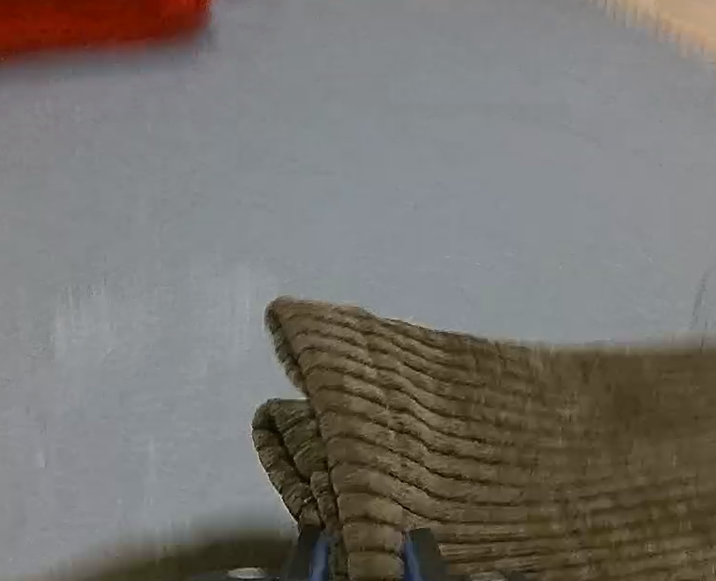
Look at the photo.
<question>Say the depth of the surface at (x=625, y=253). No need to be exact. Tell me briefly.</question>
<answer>The surface at (x=625, y=253) lies at roughly 48 cm from the camera.</answer>
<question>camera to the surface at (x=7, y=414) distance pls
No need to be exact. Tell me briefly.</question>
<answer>The distance from the camera to the surface at (x=7, y=414) is 30 cm.</answer>
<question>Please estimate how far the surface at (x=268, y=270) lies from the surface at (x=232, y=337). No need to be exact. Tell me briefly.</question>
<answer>The distance separating the surface at (x=268, y=270) and the surface at (x=232, y=337) is roughly 7 cm.</answer>
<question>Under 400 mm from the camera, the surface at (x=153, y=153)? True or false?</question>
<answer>false</answer>
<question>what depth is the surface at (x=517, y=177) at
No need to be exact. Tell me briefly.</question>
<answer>From the lens, the surface at (x=517, y=177) is about 56 cm away.</answer>
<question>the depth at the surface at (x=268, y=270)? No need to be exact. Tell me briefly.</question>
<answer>The z-distance from the camera to the surface at (x=268, y=270) is 42 cm.</answer>
